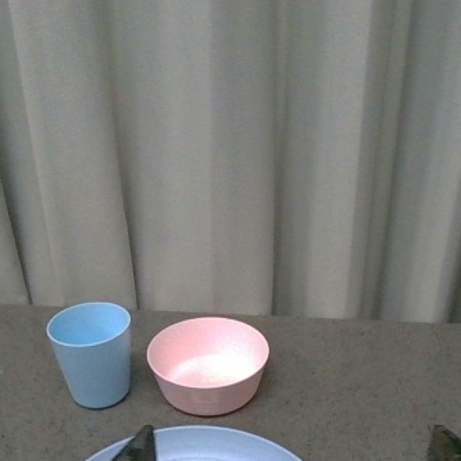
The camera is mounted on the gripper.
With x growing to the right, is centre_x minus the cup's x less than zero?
No

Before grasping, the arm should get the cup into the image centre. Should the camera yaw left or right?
Left

